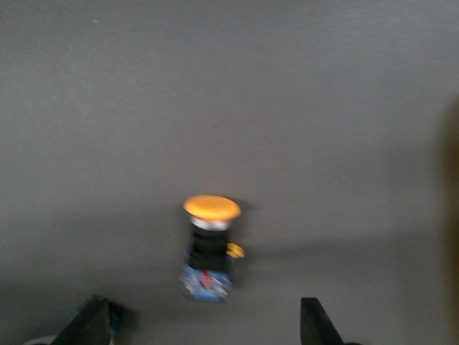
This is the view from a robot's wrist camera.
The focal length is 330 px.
**Question:** Whats the length of the yellow button seen at (x=205, y=207)
(in cm)
**Answer:** 4.1 cm

